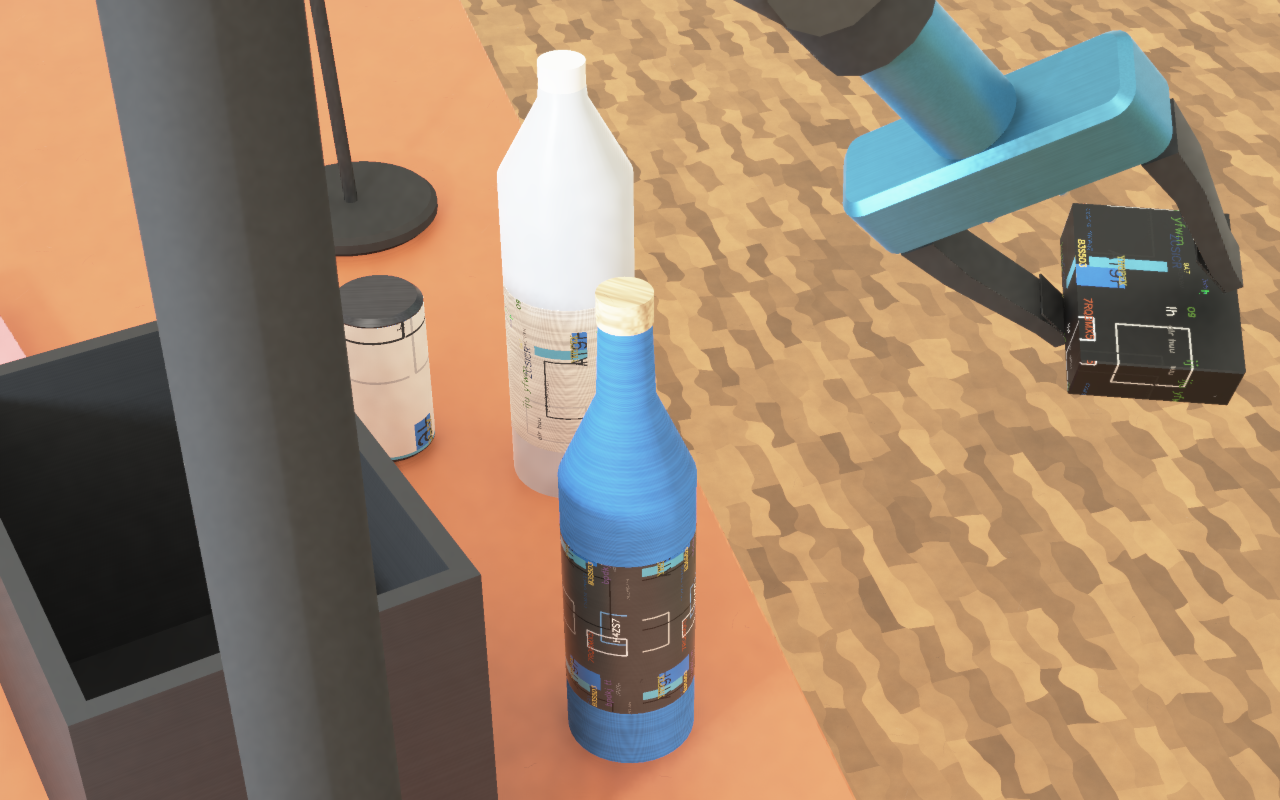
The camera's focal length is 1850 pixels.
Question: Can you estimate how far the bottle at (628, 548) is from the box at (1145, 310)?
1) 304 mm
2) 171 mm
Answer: 1

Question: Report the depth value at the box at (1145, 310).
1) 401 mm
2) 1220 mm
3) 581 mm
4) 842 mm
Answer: 4

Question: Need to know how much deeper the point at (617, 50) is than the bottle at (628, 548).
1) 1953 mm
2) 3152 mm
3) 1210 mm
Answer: 2

